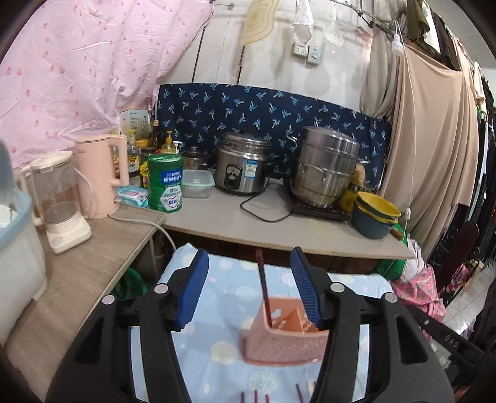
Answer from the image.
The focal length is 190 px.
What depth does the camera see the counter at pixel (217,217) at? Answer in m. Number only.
0.660
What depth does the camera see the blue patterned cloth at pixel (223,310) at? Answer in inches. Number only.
13.7
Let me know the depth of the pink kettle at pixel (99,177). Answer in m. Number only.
0.418
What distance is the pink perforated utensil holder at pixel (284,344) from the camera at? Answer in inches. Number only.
8.2
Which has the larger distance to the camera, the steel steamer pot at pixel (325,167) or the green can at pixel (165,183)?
steel steamer pot
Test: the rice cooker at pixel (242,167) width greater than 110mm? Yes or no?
Yes.
